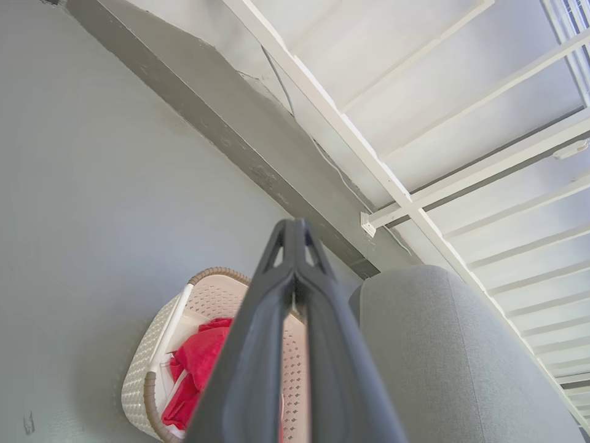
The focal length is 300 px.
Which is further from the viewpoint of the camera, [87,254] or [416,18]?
[416,18]

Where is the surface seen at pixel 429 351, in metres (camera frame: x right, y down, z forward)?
(0.250, 0.242, 0.570)

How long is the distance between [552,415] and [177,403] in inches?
27.96

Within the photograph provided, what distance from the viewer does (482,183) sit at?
107.4cm

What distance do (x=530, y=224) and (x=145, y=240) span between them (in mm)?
1157

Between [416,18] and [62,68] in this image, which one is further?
[416,18]

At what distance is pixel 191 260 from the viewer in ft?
1.878

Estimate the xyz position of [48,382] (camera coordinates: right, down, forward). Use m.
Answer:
(-0.301, 0.198, 0.346)

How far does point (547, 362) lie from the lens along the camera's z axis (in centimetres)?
142.8

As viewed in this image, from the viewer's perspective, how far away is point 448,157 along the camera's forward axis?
1062mm

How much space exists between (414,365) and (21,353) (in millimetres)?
606

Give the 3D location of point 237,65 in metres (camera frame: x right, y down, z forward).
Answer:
(-0.177, -0.482, 0.898)

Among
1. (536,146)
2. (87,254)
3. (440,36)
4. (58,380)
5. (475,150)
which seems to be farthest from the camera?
(475,150)

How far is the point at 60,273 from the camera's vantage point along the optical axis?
40.3cm

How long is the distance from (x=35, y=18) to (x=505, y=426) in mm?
1115

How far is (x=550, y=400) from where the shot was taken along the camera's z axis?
0.630 metres

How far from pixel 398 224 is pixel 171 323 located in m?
1.095

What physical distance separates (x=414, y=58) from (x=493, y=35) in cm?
30.9

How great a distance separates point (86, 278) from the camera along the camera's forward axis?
16.76 inches

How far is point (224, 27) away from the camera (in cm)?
78.4

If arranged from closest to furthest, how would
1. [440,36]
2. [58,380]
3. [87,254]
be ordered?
[58,380] → [87,254] → [440,36]

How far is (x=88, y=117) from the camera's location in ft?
1.735
